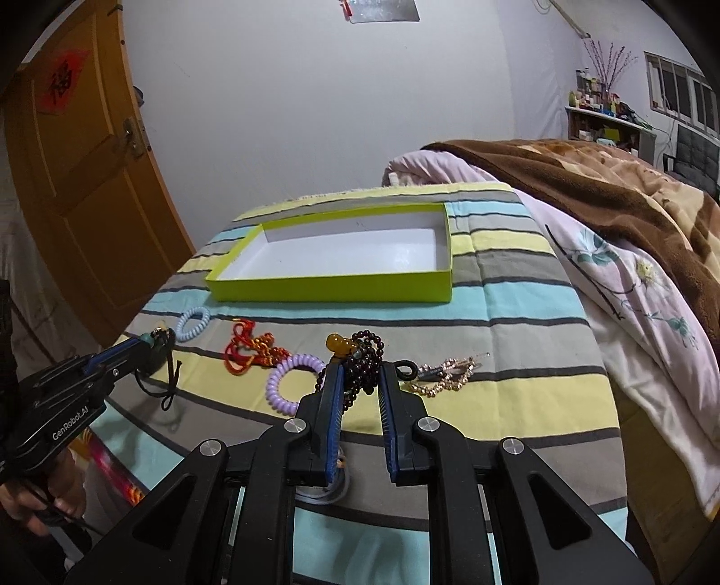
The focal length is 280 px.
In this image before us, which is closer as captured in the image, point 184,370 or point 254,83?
point 184,370

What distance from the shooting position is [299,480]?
0.061m

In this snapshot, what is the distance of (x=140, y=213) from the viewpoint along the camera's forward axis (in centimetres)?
84.6

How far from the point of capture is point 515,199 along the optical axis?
0.374 metres

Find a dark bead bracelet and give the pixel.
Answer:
[367, 356]

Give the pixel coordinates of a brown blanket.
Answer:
(608, 189)

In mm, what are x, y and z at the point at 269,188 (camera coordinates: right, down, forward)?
(-451, -581, 1282)

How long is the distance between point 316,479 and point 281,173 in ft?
4.687

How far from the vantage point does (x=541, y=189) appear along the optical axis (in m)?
0.489

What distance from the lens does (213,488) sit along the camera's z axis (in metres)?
0.047

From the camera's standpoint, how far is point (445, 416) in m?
0.160

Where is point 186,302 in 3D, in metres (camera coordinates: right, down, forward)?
(-0.241, 0.000, 0.337)

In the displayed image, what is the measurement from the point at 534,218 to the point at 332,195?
1.284 ft

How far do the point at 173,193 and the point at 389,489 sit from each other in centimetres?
157.0

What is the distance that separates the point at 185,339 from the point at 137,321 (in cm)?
16.0

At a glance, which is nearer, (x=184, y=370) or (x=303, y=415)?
(x=303, y=415)

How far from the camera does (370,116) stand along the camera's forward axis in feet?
3.861

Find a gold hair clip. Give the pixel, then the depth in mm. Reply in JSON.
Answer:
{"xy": [446, 376], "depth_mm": 182}

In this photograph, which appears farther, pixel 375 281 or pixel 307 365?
pixel 375 281

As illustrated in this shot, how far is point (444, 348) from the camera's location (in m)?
0.201
